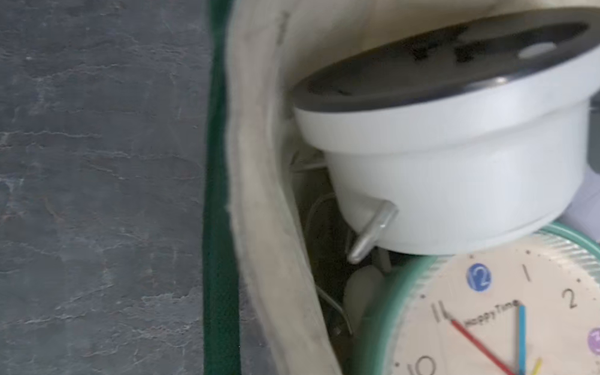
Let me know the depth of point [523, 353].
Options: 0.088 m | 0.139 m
0.139 m
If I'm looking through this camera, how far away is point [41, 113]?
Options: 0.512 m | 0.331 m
0.331 m
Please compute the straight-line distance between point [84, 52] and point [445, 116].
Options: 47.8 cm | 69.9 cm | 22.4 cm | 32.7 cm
32.7 cm
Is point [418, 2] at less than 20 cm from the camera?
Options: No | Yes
Yes
